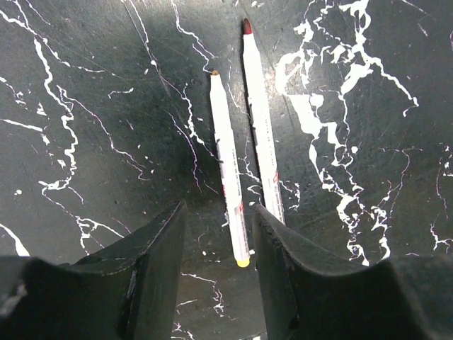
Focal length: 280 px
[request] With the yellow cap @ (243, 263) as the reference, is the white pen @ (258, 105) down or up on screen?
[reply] Up.
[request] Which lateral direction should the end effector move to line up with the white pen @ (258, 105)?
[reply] Right.
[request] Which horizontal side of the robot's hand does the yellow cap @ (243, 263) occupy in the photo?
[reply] Right.
